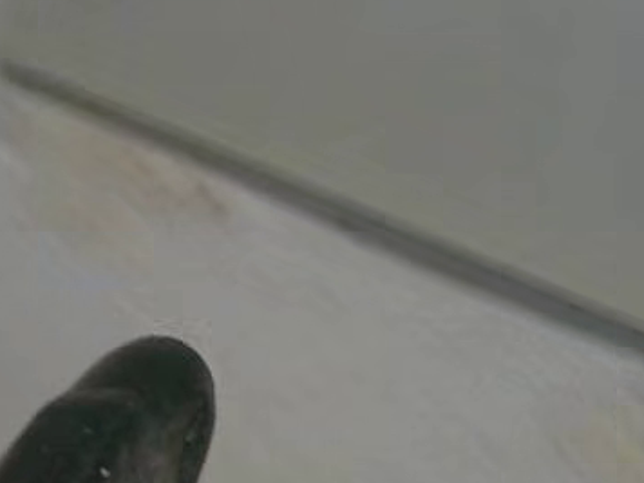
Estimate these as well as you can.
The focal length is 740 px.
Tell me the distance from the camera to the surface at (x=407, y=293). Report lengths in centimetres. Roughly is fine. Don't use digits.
Twenty-eight centimetres.
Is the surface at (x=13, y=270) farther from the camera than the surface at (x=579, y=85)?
Yes.
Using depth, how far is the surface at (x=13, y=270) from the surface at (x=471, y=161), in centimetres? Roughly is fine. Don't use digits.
Twenty centimetres.
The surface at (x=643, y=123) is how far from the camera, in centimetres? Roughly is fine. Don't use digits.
Twenty-five centimetres.
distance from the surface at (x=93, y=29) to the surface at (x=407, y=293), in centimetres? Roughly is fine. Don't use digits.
Fifteen centimetres.
